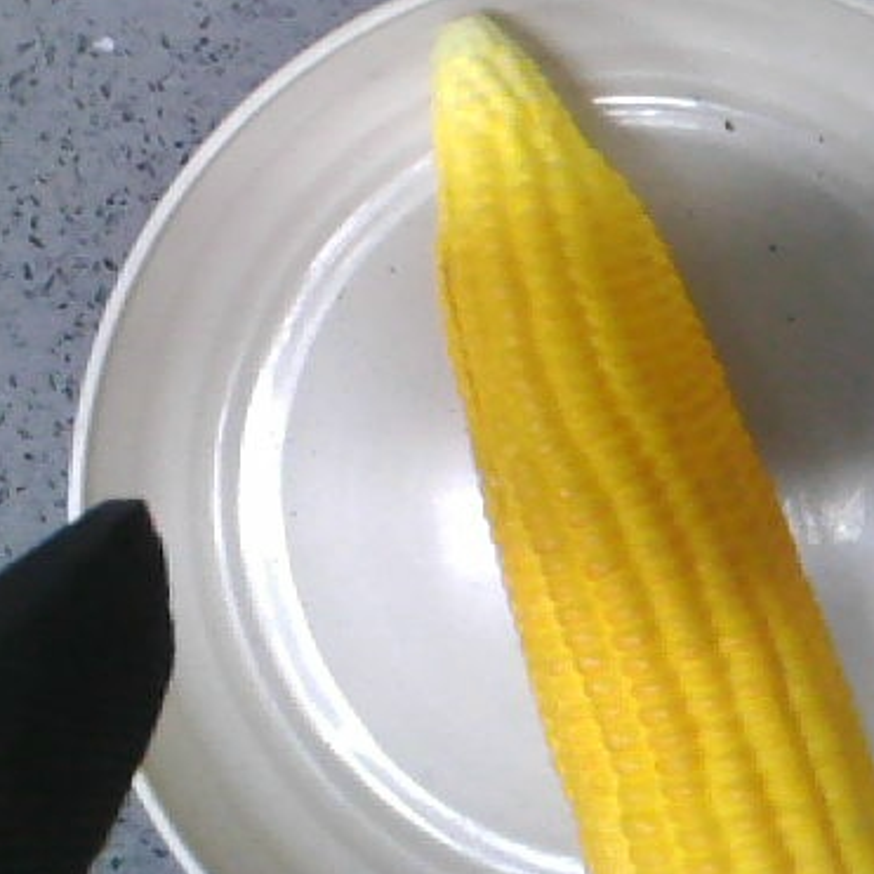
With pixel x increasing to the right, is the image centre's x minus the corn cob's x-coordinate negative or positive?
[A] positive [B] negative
[B]
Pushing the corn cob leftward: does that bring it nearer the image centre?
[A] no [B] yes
[B]
